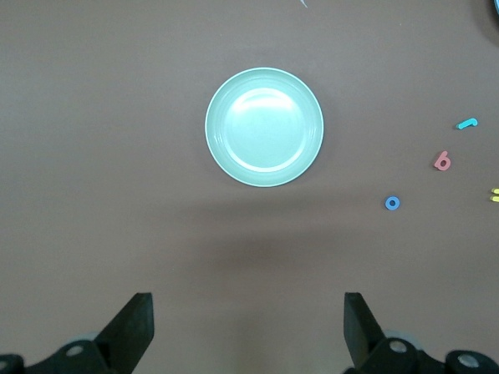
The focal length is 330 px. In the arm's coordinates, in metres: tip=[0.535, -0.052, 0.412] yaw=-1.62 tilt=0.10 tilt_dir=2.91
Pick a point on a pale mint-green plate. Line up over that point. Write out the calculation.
Pale mint-green plate: at (264, 118)
Going straight down, the gripper lands at: (268, 171)
Gap right in the picture: about -0.005 m
Gap up in the picture: about 0.089 m
Picture right, in the arm's axes = (cos(yaw), sin(yaw)) = (cos(-1.62), sin(-1.62)) = (-0.049, -0.999)
Picture up, in the arm's axes = (-sin(yaw), cos(yaw)) = (0.999, -0.049)
Move = gap right * picture right + gap up * picture up = -0.005 * (-0.049, -0.999) + 0.089 * (0.999, -0.049) = (0.089, 0.001) m
Target = tip + move = (0.535, -0.052) + (0.089, 0.001) = (0.624, -0.051) m
Distance to move = sqrt(0.089^2 + 0.001^2) = 0.089 m
Lined up already (within 0.02 m)? 0.089 >= 0.02, so no
